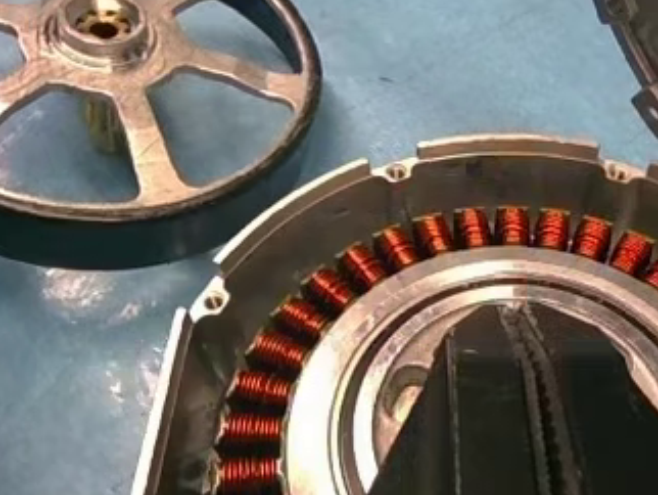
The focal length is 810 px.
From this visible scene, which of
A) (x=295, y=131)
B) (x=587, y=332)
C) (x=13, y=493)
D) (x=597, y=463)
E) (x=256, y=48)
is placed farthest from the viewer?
(x=256, y=48)

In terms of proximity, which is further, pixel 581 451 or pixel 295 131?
pixel 295 131

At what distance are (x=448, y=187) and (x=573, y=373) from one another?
0.058 metres

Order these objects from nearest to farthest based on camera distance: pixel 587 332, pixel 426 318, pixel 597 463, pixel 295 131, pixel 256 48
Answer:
pixel 597 463
pixel 587 332
pixel 426 318
pixel 295 131
pixel 256 48

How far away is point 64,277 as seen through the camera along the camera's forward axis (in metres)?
0.164

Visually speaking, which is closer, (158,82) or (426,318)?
(426,318)

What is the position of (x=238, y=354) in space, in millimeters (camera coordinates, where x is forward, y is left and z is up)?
(121, 13, -16)

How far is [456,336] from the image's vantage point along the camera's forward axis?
8.8cm

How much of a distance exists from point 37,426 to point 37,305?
0.084 ft

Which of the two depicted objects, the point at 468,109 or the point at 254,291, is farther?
the point at 468,109

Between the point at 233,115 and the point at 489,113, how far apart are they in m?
0.058

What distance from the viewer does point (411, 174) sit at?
129 mm

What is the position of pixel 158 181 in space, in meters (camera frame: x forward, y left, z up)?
(0.151, 0.030, 0.012)

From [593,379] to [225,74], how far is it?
11.1cm

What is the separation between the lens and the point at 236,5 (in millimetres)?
195

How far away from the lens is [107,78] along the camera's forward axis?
0.159 metres

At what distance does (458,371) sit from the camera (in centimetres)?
7.7

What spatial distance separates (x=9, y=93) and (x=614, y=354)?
0.120 meters

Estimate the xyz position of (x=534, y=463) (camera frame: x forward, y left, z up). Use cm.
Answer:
(6.6, -1.7, -1.8)

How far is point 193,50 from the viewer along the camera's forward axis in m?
0.168

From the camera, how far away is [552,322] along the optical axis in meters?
0.090

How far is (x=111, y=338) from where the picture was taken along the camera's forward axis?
154 mm

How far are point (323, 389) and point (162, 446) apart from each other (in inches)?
0.88
